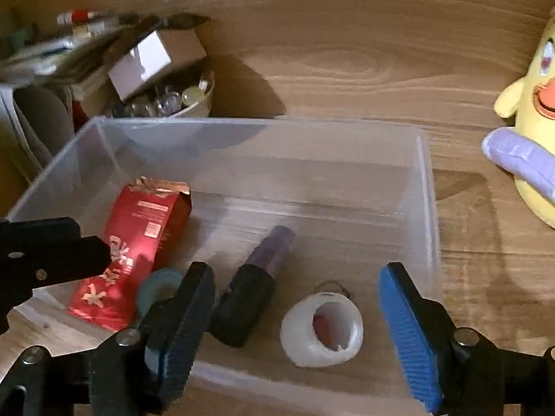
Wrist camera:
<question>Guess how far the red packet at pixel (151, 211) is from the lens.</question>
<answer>approximately 23.4 cm</answer>
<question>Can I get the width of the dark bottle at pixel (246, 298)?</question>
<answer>approximately 2.6 cm</answer>
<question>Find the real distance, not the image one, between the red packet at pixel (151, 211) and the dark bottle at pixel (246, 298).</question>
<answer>approximately 10.3 cm</answer>
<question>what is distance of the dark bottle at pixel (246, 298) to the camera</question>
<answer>approximately 18.1 cm</answer>
